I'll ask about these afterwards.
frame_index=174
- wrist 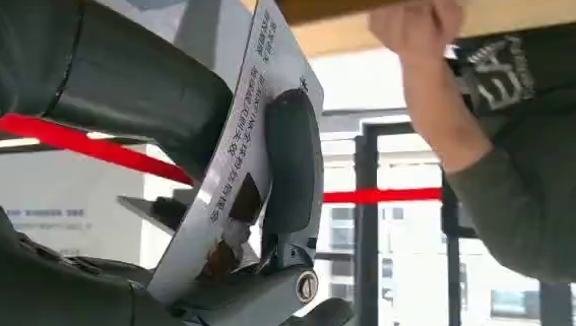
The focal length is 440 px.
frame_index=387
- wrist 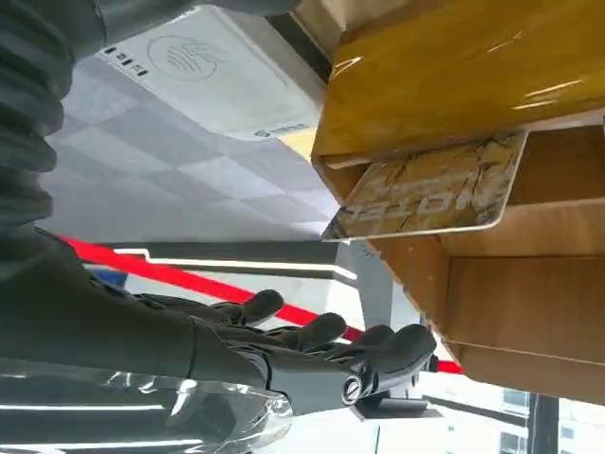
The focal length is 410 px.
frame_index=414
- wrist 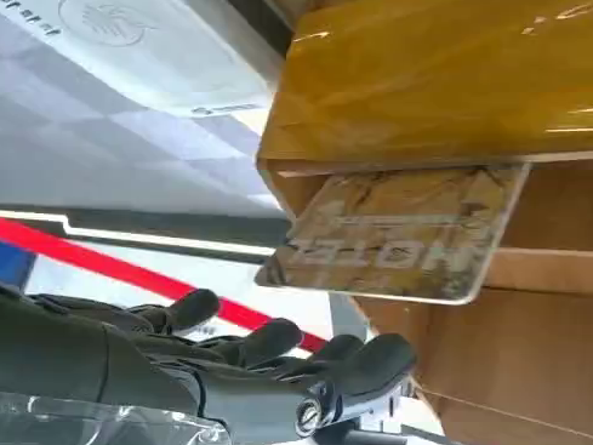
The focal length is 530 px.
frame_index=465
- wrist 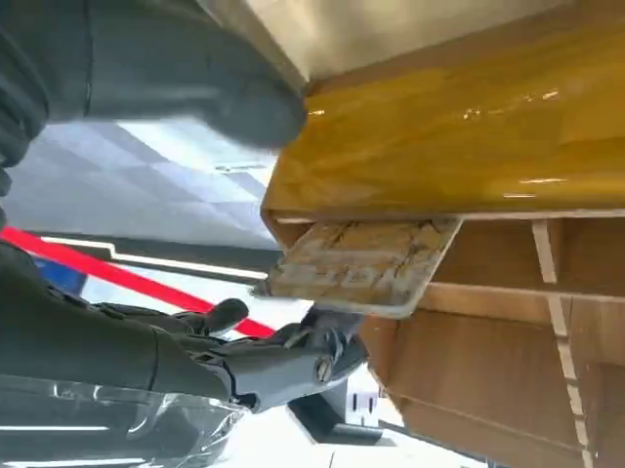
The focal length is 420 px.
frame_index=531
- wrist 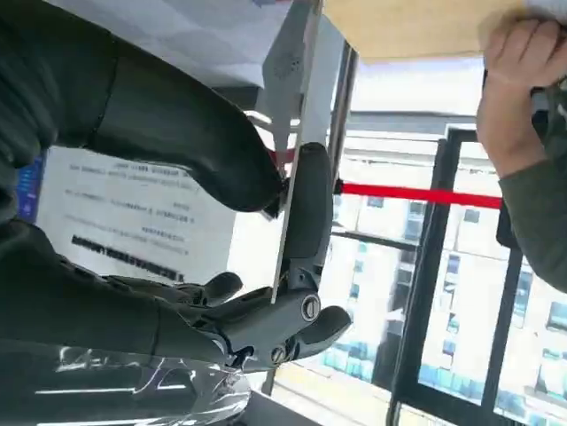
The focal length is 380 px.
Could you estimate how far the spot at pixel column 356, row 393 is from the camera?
3.48 m

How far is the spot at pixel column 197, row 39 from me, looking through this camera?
2.50 m

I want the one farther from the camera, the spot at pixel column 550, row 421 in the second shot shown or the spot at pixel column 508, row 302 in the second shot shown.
The spot at pixel column 550, row 421 in the second shot shown

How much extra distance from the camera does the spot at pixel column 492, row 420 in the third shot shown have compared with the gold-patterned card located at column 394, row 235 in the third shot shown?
0.12 m

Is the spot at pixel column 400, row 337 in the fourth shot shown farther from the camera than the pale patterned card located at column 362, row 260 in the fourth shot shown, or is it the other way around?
The spot at pixel column 400, row 337 in the fourth shot shown

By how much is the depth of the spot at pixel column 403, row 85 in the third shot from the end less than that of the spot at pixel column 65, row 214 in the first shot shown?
2.96 m

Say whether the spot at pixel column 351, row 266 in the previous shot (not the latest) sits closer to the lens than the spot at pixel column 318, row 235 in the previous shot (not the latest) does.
Yes

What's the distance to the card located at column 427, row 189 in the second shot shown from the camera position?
0.11 m

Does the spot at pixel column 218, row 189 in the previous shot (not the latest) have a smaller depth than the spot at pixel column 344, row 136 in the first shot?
Yes

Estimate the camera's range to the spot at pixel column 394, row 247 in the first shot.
3.37 m

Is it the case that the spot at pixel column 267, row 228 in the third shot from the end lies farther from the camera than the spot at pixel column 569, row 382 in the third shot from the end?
Yes

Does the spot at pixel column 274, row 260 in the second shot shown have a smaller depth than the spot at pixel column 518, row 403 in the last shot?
No

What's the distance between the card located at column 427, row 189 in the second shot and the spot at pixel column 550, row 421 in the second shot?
3.32 m

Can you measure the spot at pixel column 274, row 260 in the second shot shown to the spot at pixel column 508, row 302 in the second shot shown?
3.42 m

